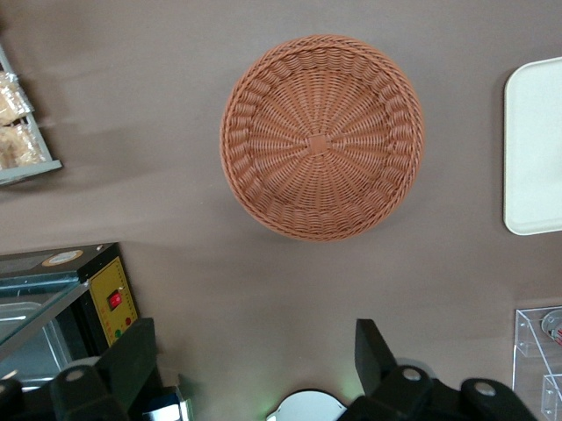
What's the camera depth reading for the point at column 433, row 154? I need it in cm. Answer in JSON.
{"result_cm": 53.7}
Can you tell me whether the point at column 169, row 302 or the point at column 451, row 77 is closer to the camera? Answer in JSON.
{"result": "point at column 451, row 77"}
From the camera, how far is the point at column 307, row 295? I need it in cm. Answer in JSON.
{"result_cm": 62.6}
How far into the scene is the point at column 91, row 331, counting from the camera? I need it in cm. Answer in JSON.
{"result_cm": 52.2}
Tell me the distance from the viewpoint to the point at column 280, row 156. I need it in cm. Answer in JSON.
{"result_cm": 54.2}
